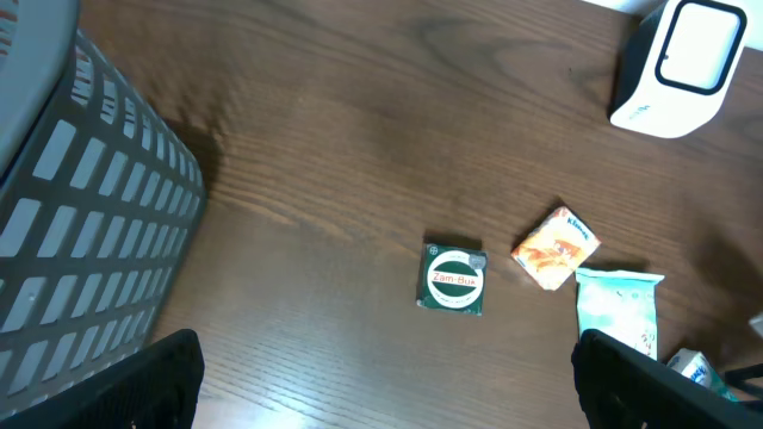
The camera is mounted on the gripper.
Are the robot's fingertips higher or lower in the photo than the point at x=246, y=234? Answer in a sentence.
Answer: In the photo, the robot's fingertips appear lower than the point at x=246, y=234.
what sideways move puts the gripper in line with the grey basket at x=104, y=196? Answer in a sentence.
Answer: The left-right offset of the grey basket at x=104, y=196 with respect to the end effector is 15.7 cm left.
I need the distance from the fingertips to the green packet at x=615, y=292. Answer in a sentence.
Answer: The green packet at x=615, y=292 sits 38.2 cm from the gripper's fingertips.
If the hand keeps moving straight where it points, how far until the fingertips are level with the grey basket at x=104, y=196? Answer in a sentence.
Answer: Along the tool axis, the grey basket at x=104, y=196 sits beyond the tool tip by 12.8 cm.
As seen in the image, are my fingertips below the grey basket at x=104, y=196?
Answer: Yes.
